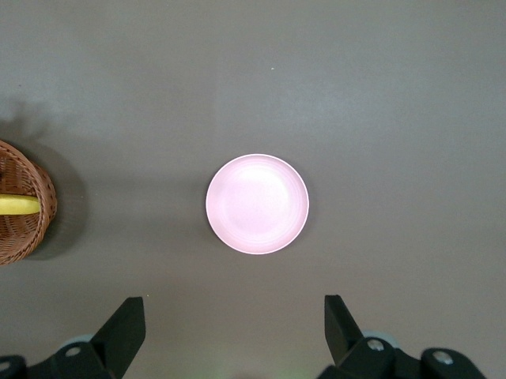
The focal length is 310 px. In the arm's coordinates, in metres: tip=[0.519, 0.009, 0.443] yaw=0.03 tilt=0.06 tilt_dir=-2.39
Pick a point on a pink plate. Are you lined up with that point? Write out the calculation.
Pink plate: at (257, 201)
Going straight down, the gripper lands at: (257, 186)
Gap right in the picture ~ 0.000 m
Gap up in the picture ~ -0.029 m
Picture right, in the arm's axes = (cos(yaw), sin(yaw)) = (cos(0.03), sin(0.03)) = (1.000, 0.030)
Picture up, in the arm's axes = (-sin(yaw), cos(yaw)) = (-0.030, 1.000)
Move = gap right * picture right + gap up * picture up = 0.000 * (1.000, 0.030) + (-0.029) * (-0.030, 1.000) = (0.001, -0.029) m
New position = tip + move = (0.519, 0.009) + (0.001, -0.029) = (0.520, -0.020) m
Distance to move = sqrt(0.001**2 + (-0.029)**2) = 0.029 m
Lined up (within 0.02 m)? 0.029 >= 0.02, so no
